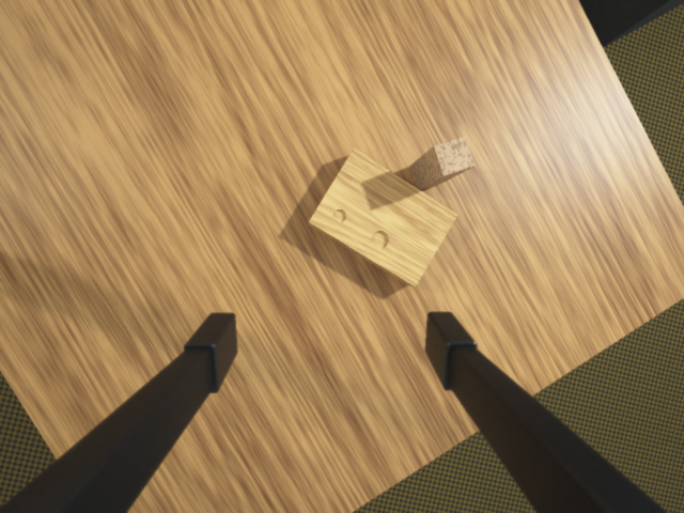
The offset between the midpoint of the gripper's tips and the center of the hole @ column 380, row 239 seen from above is 8.8 cm.
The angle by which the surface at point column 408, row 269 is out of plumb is 90°.
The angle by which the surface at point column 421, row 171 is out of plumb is 0°.
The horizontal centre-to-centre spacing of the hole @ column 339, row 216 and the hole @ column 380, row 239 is 5.2 cm.
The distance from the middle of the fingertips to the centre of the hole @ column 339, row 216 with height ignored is 7.8 cm.
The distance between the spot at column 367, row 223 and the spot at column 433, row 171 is 8.8 cm.
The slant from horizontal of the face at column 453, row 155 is 0°.
